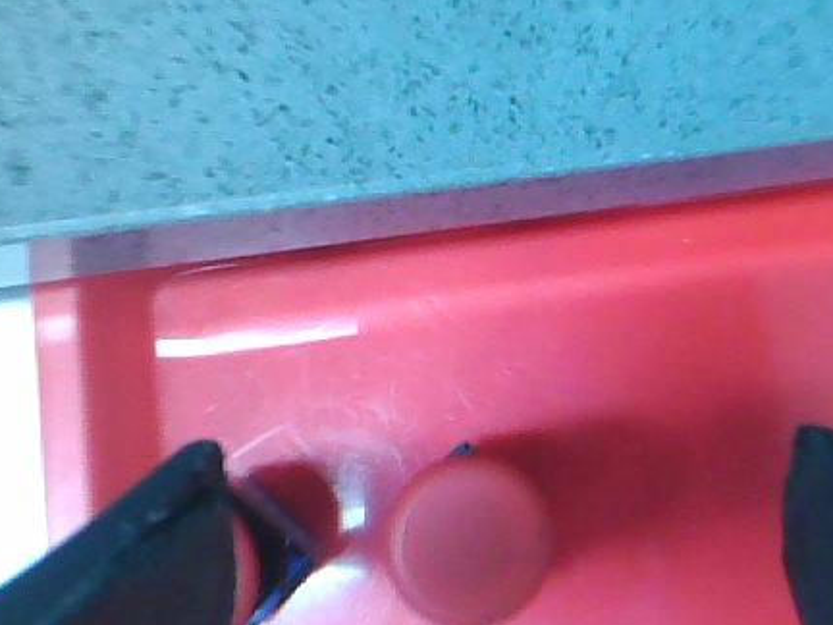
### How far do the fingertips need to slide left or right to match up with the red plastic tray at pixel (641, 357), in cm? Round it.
right: 4

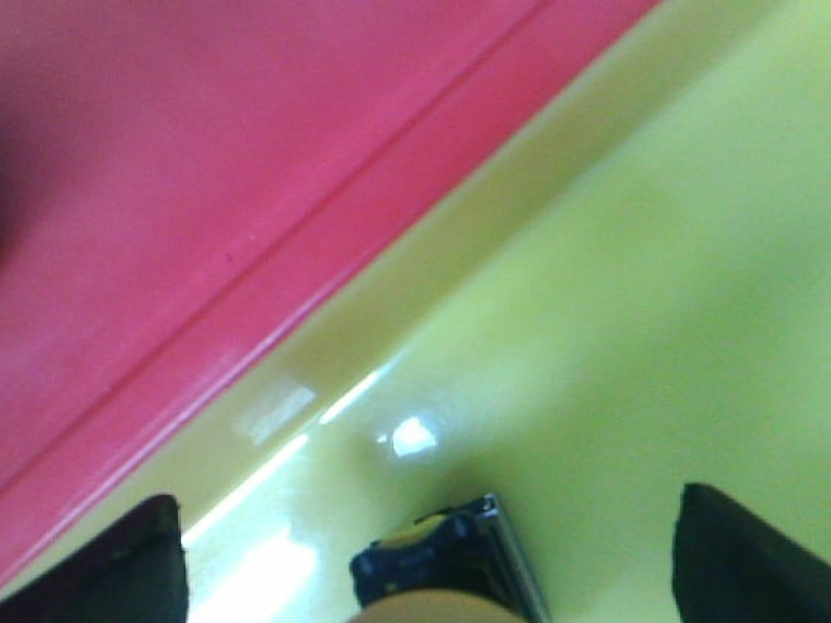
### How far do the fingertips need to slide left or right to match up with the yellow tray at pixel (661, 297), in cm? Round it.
right: 5

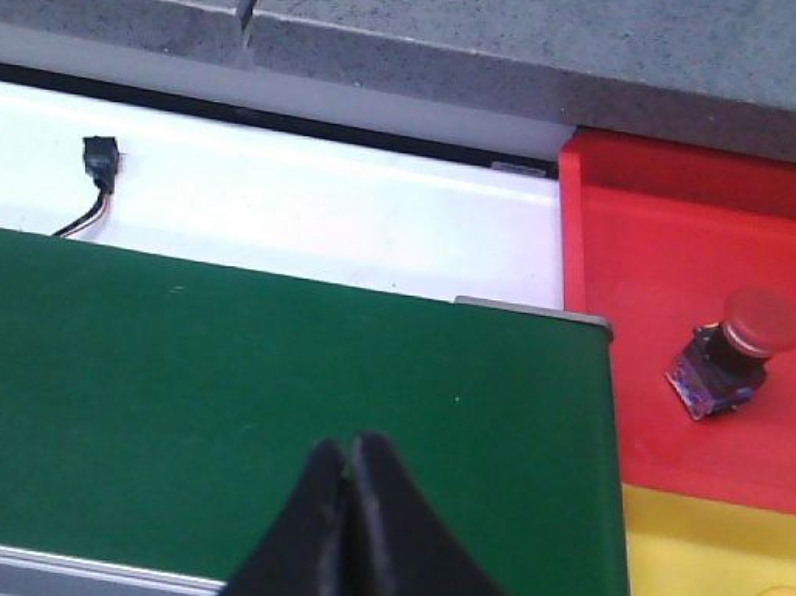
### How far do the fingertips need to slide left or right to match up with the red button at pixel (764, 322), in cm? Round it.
right: 20

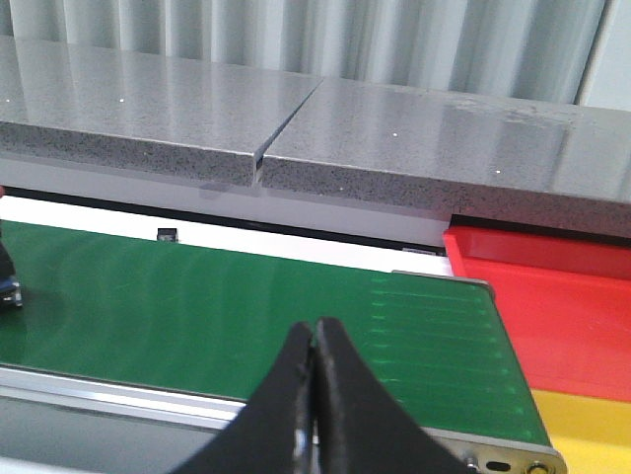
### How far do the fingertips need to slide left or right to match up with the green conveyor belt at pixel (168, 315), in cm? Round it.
left: 9

